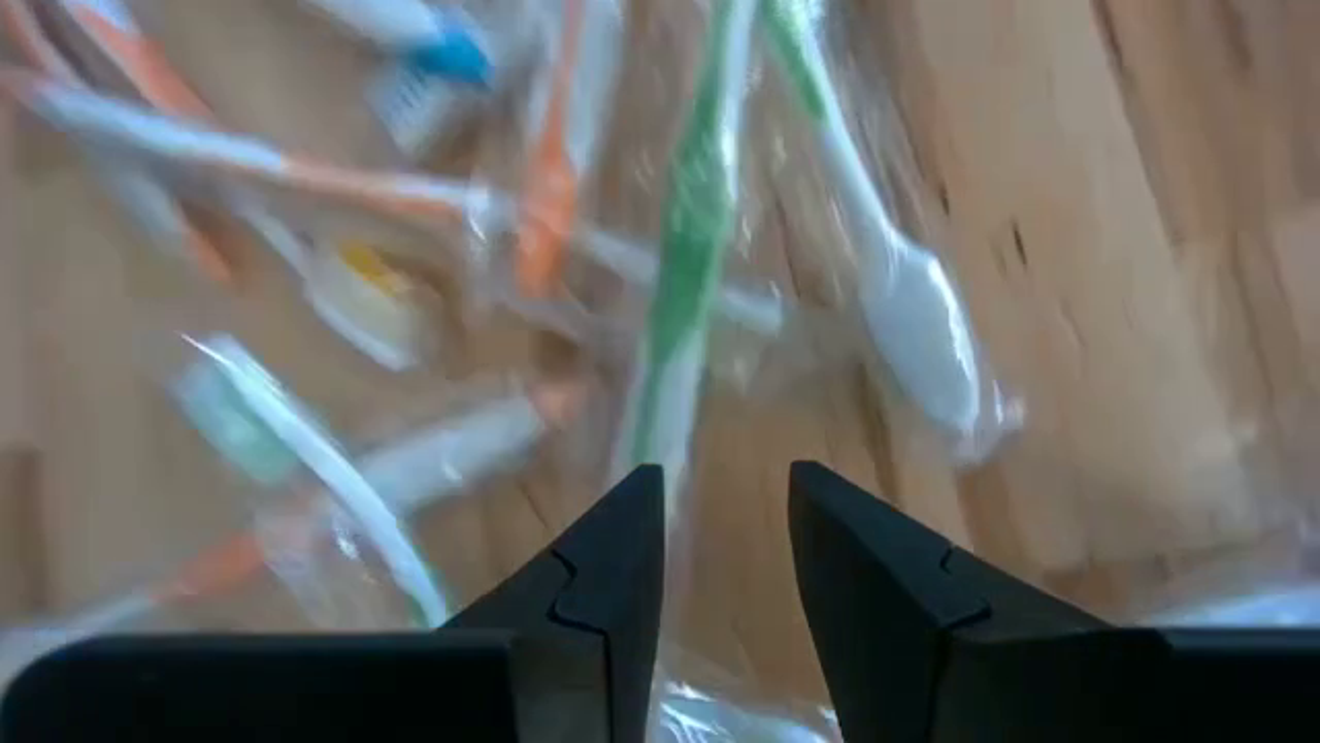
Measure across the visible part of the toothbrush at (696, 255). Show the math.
Real size ≈ 1.1 cm
Opposite edges: (665, 249), (722, 260)
Size in the image = √((722 - 665)² + (260 - 249)²) = 58 px
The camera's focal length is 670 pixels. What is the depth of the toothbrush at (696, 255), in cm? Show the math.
Distance from the camera = focal length × real size / size in the image = 670 × 1.1 / 58 = 12.7 cm
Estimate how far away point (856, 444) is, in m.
0.124
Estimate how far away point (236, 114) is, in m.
0.159
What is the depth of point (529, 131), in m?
0.121
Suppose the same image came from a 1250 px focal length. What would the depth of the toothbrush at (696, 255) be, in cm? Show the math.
Distance from the camera = focal length × real size / size in the image = 1250 × 1.1 / 58 = 23.7 cm
